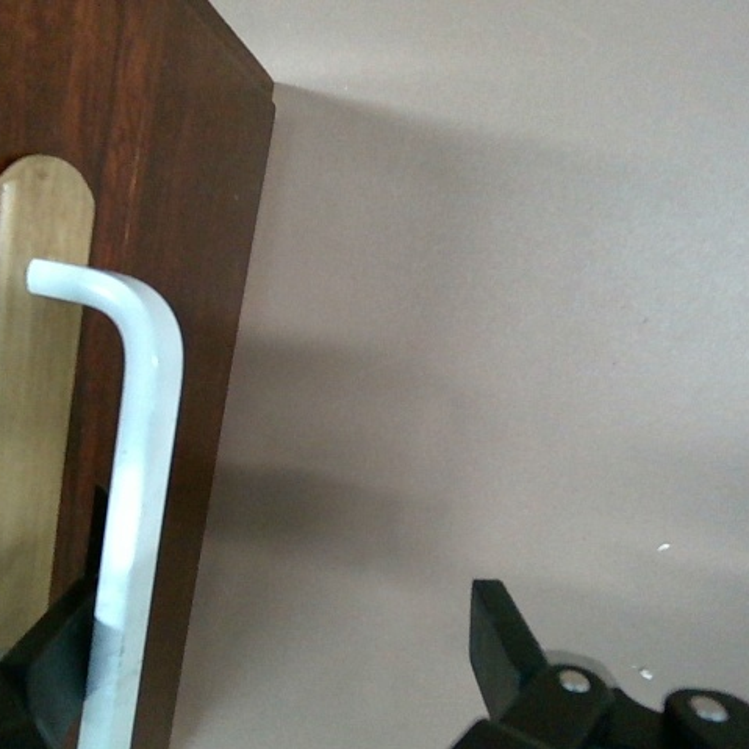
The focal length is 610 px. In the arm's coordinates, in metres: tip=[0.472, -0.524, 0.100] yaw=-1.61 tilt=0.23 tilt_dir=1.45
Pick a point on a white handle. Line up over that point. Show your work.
White handle: at (143, 316)
Spot straight below the gripper: (364, 503)
Gap right in the image ≈ -0.017 m
Gap up in the image ≈ 0.078 m
Image right, in the arm's axes = (cos(yaw), sin(yaw)) = (cos(-1.61), sin(-1.61)) = (-0.039, -0.999)
Image up, in the arm's axes = (-sin(yaw), cos(yaw)) = (0.999, -0.039)
Move = gap right × image right + gap up × image up = -0.017 × (-0.039, -0.999) + 0.078 × (0.999, -0.039) = (0.079, 0.014) m
Goal = tip + move = (0.472, -0.524) + (0.079, 0.014) = (0.551, -0.510) m
Distance to move = √(0.079² + 0.014²) = 0.080 m
Lined up already (within 0.02 m)? 0.080 ≥ 0.02, so no
